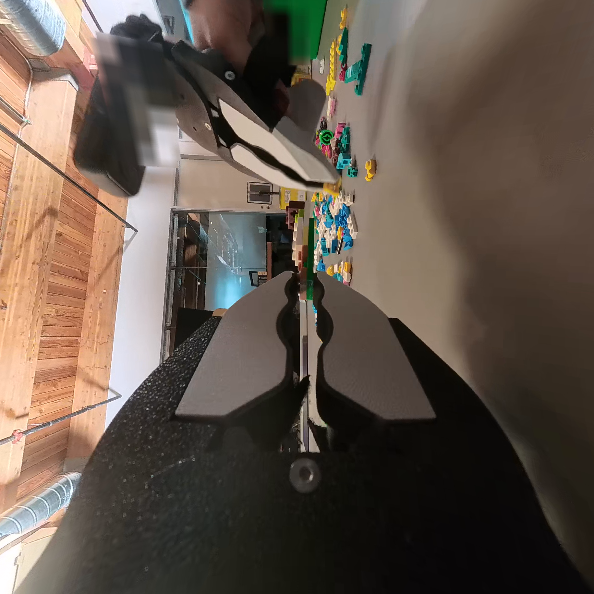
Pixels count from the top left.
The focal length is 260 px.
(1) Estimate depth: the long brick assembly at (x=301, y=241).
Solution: 14.2 centimeters from the camera.
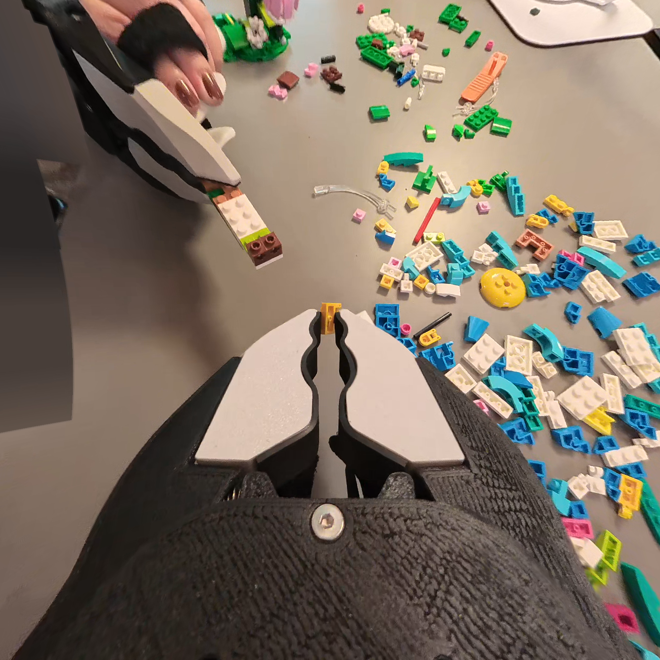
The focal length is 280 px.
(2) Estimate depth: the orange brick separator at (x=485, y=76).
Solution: 27.8 centimeters from the camera.
